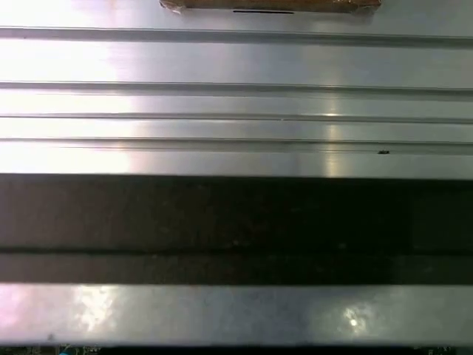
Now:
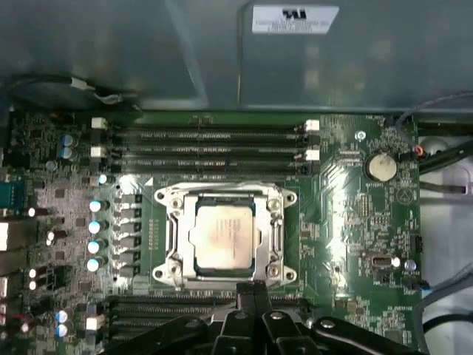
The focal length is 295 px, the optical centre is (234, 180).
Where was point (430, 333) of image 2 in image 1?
out of view
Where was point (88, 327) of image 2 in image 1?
out of view
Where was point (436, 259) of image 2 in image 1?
out of view
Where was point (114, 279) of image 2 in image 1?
out of view
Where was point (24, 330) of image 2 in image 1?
out of view
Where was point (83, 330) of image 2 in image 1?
out of view
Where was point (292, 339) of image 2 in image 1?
on the gripper
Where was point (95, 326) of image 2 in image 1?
out of view
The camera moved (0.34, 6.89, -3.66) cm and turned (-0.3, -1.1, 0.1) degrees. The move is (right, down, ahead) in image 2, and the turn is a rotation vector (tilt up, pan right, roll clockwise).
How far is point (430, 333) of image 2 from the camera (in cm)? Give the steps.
Same point in image 1: out of view, so can't triangulate
Estimated depth ≈ 22.1 cm
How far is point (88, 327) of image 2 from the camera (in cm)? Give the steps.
Same point in image 1: out of view, so can't triangulate
Estimated depth ≈ 19.0 cm
